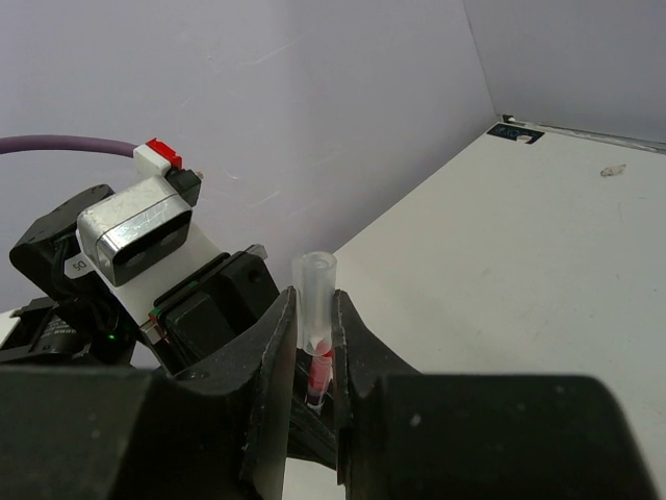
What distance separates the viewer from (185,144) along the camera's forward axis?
0.615 m

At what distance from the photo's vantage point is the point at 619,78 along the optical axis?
22.35 inches

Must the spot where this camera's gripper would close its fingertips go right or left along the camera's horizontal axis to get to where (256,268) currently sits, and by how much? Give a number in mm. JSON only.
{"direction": "left", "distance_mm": 35}

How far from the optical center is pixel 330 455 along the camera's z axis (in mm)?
206

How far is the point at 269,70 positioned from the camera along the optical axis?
0.619 meters

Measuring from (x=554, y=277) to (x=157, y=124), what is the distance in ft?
1.890

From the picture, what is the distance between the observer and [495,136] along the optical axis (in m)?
0.755

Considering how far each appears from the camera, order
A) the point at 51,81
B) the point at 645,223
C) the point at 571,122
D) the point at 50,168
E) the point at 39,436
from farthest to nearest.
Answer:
1. the point at 571,122
2. the point at 50,168
3. the point at 51,81
4. the point at 645,223
5. the point at 39,436

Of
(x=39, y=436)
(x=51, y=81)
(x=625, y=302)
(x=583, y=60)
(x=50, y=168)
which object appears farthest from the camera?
(x=583, y=60)

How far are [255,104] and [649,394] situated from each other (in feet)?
1.990

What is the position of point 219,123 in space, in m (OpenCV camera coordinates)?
(-0.175, -0.203, 0.622)

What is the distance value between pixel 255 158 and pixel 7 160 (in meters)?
0.332

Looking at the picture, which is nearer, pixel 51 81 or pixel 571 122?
pixel 51 81

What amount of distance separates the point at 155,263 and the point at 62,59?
476 millimetres

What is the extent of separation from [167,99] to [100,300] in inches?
16.23

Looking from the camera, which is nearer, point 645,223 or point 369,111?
point 645,223

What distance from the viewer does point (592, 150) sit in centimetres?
60.9

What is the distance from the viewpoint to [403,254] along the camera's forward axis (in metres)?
0.657

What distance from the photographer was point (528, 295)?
49.5cm

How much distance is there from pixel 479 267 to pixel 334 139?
330 millimetres

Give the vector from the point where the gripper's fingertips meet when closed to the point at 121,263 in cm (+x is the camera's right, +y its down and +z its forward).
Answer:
(-8.5, -1.4, 2.5)

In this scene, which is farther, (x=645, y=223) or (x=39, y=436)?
(x=645, y=223)

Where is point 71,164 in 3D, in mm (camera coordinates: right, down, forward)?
(-365, -128, 562)

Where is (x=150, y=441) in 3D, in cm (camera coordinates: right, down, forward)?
(-1.5, 1.5, 3.4)

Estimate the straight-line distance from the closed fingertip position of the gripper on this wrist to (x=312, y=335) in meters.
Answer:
0.016

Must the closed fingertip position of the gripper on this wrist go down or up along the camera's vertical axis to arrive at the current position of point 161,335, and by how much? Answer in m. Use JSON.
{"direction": "down", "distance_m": 0.023}

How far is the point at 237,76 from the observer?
60.6 centimetres
